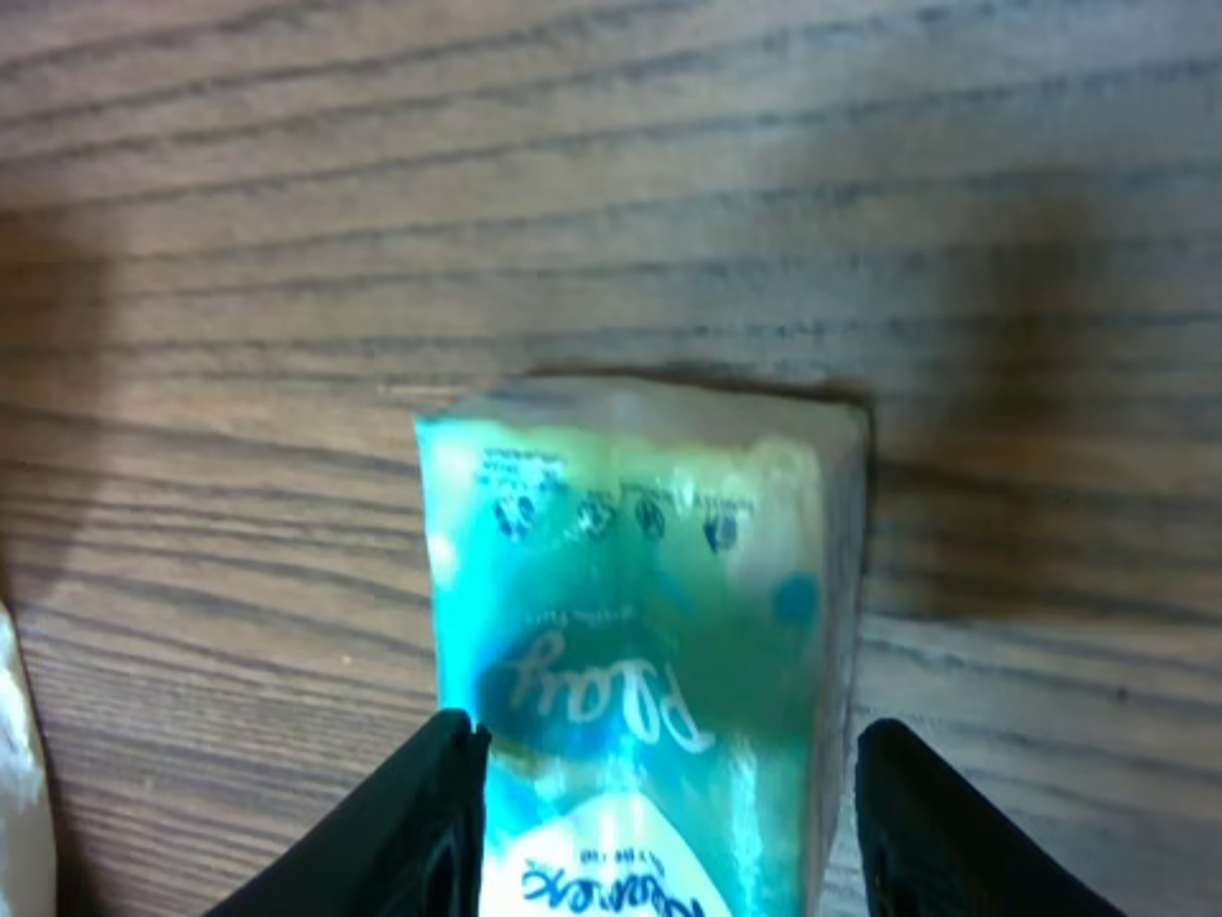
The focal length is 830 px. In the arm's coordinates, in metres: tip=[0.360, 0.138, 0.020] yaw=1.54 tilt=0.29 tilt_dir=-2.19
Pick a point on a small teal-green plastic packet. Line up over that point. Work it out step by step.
Small teal-green plastic packet: pixel (645, 668)
Where the gripper would land: (691, 757)
Error right in the picture ≈ -0.003 m
Error up in the picture ≈ 0.014 m
Picture right, in the arm's axes = (cos(yaw), sin(yaw)) = (cos(1.54), sin(1.54)) = (0.031, 1.000)
Picture up, in the arm's axes = (-sin(yaw), cos(yaw)) = (-1.000, 0.031)
Move = error right × picture right + error up × picture up = -0.003 × (0.031, 1.000) + 0.014 × (-1.000, 0.031) = (-0.014, -0.003) m
Target = tip + move = (0.360, 0.138) + (-0.014, -0.003) = (0.346, 0.135) m
Length of the move = √((-0.014)² + (-0.003)²) = 0.014 m
Lined up already (within 0.02 m)? 0.014 < 0.02, so yes
